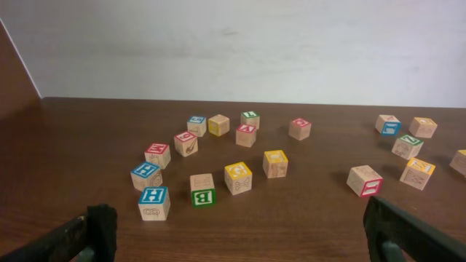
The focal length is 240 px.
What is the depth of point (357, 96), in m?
0.605
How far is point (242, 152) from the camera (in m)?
0.428
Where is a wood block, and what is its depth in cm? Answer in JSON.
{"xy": [238, 174], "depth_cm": 32.9}
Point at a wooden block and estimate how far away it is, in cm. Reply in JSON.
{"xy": [418, 171], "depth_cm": 34.2}
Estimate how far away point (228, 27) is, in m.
0.538
